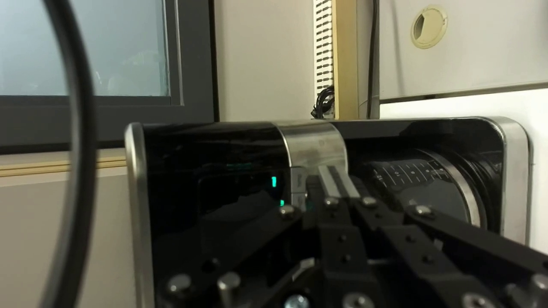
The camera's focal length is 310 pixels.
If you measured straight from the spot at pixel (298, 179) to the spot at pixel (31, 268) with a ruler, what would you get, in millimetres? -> Approximately 369 mm.
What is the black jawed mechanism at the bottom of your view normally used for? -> Gripping and holding objects
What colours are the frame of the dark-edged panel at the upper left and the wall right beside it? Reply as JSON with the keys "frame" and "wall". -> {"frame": "dark grey", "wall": "off-white"}
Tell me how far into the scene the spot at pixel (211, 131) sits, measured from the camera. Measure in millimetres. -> About 189 mm.
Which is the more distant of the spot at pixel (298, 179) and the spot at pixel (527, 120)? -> The farther one is the spot at pixel (527, 120).
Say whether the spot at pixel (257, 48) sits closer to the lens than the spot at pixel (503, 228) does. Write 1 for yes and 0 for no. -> 0
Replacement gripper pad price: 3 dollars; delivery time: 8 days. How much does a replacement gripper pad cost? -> A replacement gripper pad costs 3 dollars.
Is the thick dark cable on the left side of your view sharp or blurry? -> Blurry
